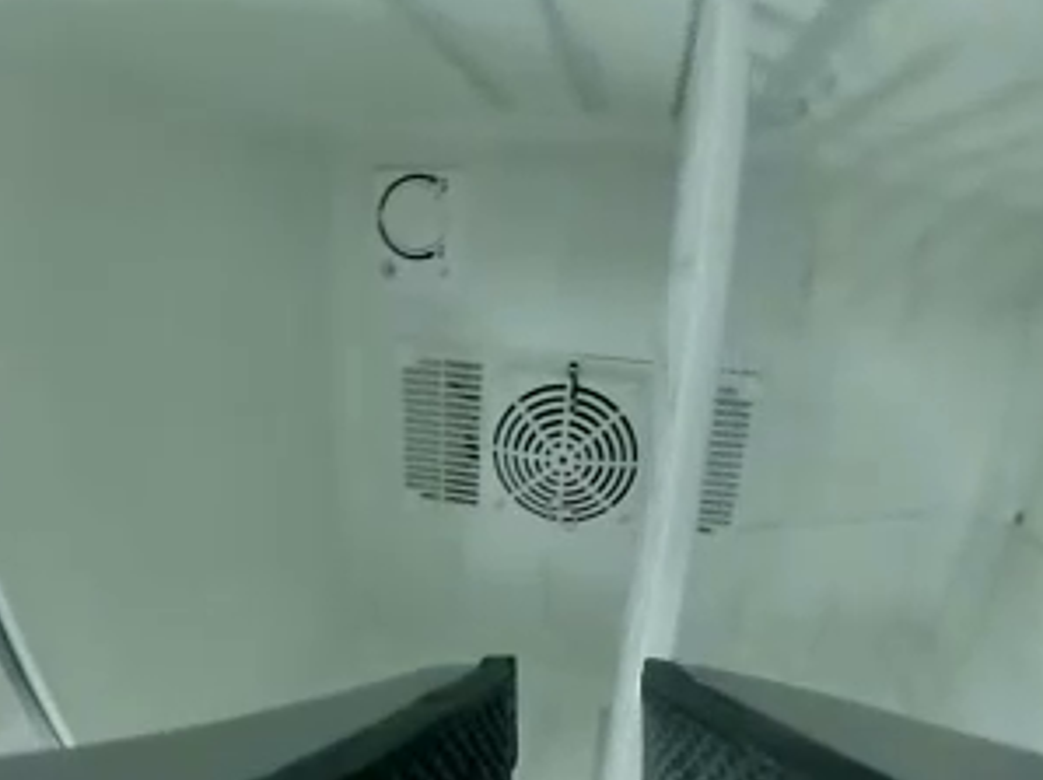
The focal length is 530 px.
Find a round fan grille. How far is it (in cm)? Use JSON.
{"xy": [568, 456], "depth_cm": 28.5}
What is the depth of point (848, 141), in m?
0.200
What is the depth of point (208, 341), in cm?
21.1
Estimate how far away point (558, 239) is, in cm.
25.7
